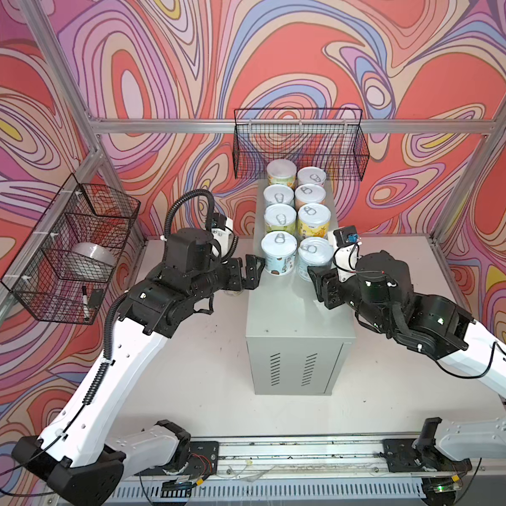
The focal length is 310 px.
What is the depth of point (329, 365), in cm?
68.7
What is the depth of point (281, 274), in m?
0.667
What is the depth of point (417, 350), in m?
0.438
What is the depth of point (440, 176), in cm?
108.6
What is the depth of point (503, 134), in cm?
92.6
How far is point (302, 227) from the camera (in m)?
0.706
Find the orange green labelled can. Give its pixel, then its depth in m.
(280, 171), 0.786 m
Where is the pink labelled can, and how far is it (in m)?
(306, 175), 0.811 m
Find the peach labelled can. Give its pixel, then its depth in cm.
(305, 193), 76.3 cm
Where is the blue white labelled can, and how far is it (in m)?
(274, 193), 0.760 m
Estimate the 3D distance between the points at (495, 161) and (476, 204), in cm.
14.8
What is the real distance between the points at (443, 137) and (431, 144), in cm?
4.0
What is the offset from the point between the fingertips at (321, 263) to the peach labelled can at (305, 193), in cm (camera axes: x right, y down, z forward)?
-2.2, -17.4, 12.0
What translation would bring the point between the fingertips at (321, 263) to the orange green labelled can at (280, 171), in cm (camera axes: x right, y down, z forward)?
-8.2, -23.5, 14.4
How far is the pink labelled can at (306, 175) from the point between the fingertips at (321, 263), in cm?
28.9
